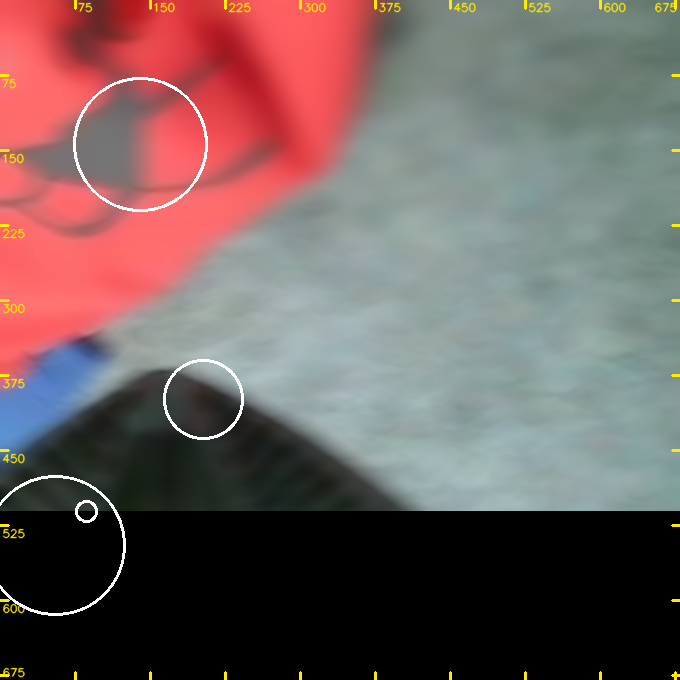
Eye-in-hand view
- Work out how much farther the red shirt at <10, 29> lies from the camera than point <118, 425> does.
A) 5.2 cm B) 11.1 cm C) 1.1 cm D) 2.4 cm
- A)
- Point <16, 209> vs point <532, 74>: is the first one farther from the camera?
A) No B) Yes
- A)
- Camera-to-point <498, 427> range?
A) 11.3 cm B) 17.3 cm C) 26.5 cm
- C)
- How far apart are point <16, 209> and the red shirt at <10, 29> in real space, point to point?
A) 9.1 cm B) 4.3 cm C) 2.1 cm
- B)
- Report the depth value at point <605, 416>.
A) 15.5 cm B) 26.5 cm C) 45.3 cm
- B)
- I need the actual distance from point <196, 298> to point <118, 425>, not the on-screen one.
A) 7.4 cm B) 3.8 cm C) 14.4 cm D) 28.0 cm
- C)
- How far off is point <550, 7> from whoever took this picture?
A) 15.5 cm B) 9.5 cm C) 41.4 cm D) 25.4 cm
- D)
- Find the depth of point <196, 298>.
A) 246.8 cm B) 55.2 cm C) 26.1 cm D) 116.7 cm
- C)
